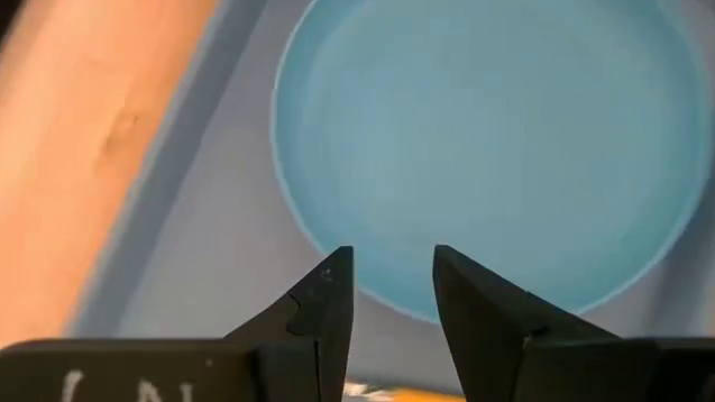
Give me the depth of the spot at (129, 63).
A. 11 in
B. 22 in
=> A
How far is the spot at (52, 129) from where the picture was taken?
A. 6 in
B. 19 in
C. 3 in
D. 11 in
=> D
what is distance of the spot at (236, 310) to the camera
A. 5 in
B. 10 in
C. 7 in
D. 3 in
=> B
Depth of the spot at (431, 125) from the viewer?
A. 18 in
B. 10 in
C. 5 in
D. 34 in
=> B
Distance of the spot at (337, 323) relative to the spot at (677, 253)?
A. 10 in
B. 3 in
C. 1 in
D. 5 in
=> A
